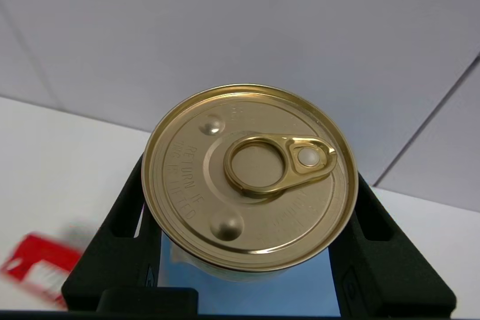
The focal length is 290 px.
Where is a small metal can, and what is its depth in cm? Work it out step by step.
Position in the image: (250, 175)
Edge pixels: (158, 223), (340, 132)
Size in the image = sqrt((340 - 158)^2 + (223 - 132)^2) = 203 px
Actual size: about 6.6 cm
Depth = focal length * actual size / size in the image = 290 * 6.6 / 203 = 9.4 cm
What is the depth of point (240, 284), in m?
0.255
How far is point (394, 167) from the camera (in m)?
0.290
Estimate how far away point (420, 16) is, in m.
0.182
